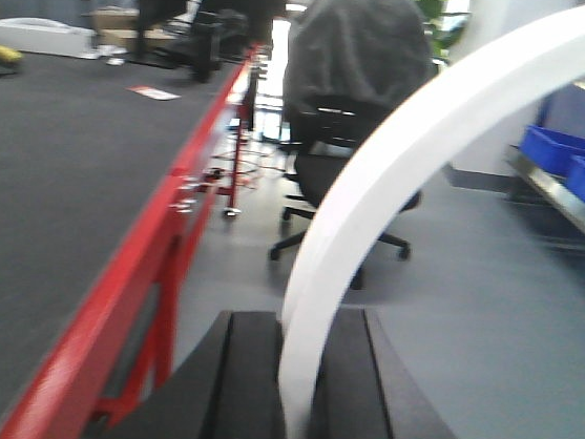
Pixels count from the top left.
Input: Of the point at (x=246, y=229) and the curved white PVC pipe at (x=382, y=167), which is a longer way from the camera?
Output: point at (x=246, y=229)
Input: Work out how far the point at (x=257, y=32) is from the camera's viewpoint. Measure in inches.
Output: 90.3
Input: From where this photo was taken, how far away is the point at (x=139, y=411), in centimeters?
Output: 7.7
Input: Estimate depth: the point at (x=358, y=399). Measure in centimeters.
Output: 8.1
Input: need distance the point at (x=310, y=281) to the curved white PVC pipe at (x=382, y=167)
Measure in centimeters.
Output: 2.3
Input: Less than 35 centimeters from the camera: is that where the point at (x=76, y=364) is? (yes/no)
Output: No
